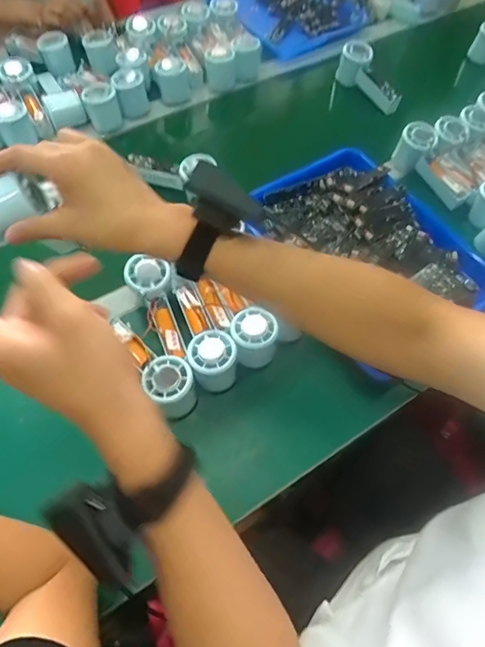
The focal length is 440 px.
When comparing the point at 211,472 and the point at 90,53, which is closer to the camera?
the point at 211,472

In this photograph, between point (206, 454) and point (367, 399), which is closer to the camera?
point (367, 399)

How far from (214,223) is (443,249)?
417 millimetres

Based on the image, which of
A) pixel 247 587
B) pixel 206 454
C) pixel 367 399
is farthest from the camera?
pixel 206 454

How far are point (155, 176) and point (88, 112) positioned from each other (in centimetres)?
19.6

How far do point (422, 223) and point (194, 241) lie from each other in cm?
41.6

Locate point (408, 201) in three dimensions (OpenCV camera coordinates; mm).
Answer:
(251, -185, 661)

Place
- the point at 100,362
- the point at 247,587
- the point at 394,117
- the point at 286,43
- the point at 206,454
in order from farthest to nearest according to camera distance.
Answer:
the point at 286,43 → the point at 394,117 → the point at 206,454 → the point at 247,587 → the point at 100,362

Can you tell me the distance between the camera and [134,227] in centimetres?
36.8

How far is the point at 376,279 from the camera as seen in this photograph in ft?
1.193

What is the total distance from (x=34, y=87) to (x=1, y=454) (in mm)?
638

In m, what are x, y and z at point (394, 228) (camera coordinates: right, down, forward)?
(0.219, -0.137, 0.631)

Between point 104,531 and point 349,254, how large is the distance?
0.475m

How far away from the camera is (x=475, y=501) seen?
366 mm

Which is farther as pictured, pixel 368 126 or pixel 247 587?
pixel 368 126

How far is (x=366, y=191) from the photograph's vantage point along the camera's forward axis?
25.85 inches

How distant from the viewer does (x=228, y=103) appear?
97.8 cm

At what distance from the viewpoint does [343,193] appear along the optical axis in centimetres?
65.7

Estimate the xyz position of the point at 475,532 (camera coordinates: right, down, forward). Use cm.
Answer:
(18.2, 16.3, 34.2)

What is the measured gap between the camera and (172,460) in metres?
0.301

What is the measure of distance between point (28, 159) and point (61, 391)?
21.0 cm

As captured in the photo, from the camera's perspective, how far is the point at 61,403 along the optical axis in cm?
28.2

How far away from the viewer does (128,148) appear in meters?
0.877
